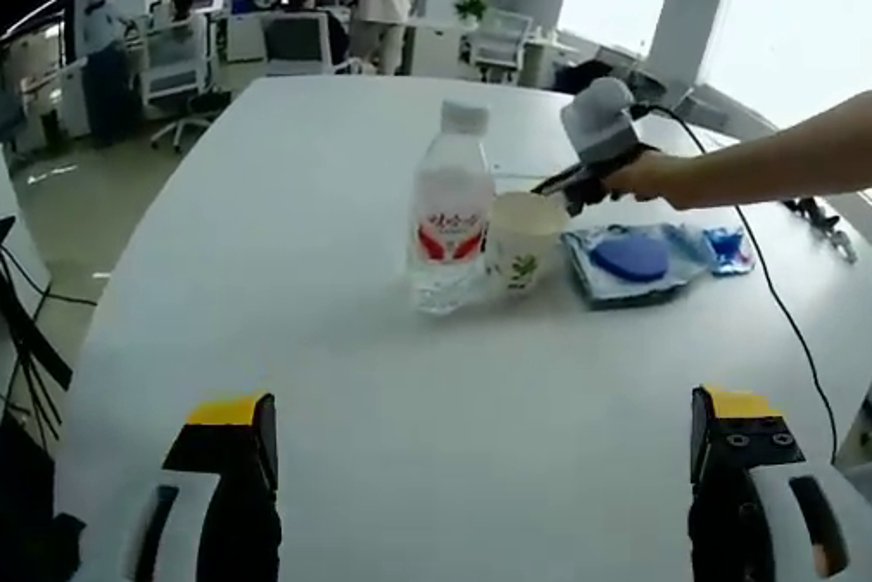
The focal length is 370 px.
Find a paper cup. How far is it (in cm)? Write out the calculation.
Location: (527, 221)
Endpoints: (518, 293), (532, 193)
Size in pixels = sqrt((532 - 518)^2 + (293 - 193)^2) = 101 px
Physical size: about 9.0 cm
Distance from the camera = focal length * physical size / size in pixels = 370 * 9.0 / 101 = 33.0 cm
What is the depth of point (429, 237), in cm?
25.3
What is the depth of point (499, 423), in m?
0.234
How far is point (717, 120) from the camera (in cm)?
199.1
